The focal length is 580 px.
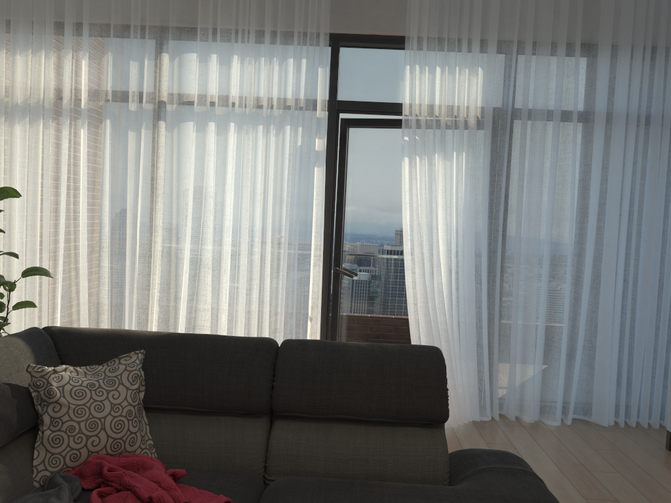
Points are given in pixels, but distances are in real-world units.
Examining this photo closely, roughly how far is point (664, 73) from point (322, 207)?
228cm

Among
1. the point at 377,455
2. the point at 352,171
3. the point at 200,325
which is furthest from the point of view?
the point at 352,171

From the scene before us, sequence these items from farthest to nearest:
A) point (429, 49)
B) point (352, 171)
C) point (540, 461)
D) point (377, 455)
point (352, 171)
point (429, 49)
point (540, 461)
point (377, 455)

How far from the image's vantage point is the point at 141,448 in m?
1.98

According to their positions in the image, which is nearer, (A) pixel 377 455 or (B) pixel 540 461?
(A) pixel 377 455

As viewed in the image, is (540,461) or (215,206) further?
(215,206)

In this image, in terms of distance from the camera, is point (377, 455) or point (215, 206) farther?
point (215, 206)

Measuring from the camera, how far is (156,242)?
3871 mm

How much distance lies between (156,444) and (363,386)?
758 mm

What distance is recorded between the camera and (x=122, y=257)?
152 inches

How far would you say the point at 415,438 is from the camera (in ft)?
6.80

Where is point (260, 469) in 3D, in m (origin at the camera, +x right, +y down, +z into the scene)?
(-0.26, 0.76, 2.04)

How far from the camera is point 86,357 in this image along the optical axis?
2176mm

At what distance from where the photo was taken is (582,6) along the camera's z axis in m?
3.76

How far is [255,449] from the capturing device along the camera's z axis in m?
2.04

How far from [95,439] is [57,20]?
303cm

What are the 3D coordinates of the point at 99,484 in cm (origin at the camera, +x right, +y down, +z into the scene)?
(-70, 69, 172)

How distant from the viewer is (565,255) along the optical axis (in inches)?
144

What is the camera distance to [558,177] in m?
3.75

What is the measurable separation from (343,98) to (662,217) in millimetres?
2194

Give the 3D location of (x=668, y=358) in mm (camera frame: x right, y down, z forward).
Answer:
(2151, 692, 3751)

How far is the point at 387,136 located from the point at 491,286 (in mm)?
1274

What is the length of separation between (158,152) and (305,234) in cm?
113
